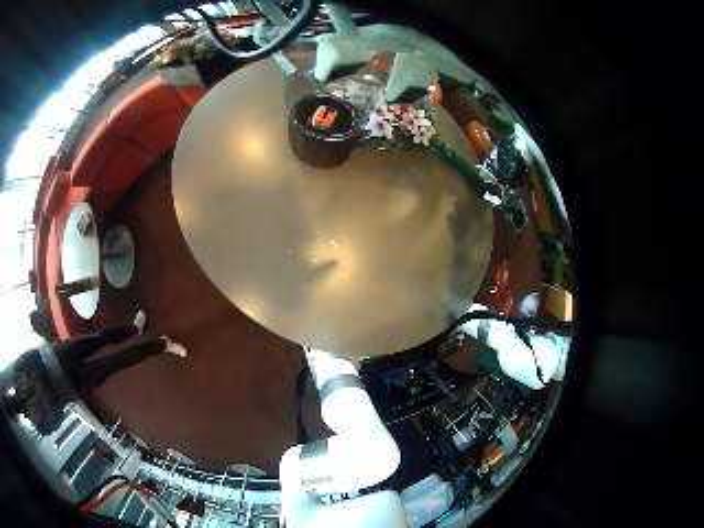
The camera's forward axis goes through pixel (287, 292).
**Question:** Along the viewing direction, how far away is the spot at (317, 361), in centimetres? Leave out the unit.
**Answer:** 36.2

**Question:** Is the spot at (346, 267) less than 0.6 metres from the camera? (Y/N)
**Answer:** Y

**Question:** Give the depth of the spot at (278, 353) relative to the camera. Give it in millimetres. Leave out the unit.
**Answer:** 1148

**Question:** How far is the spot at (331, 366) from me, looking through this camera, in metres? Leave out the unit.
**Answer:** 0.321

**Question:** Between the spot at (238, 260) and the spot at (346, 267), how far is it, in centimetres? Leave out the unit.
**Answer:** 20.0

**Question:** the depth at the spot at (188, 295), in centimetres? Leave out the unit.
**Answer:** 108.4

